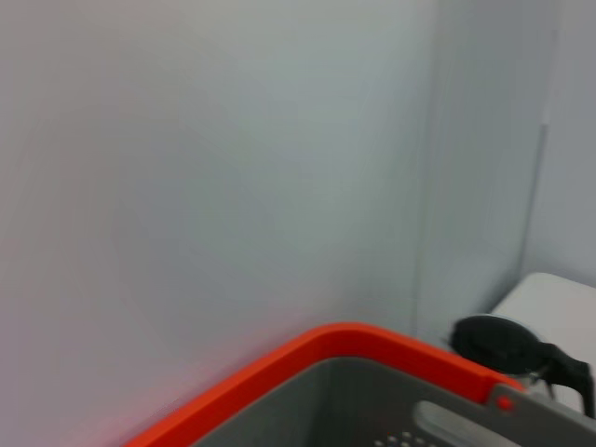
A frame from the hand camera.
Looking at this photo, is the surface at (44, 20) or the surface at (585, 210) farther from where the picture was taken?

surface at (585, 210)

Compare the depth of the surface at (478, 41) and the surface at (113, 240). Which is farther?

surface at (478, 41)

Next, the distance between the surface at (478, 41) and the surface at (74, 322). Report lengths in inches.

16.7

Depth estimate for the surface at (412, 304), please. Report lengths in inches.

21.7

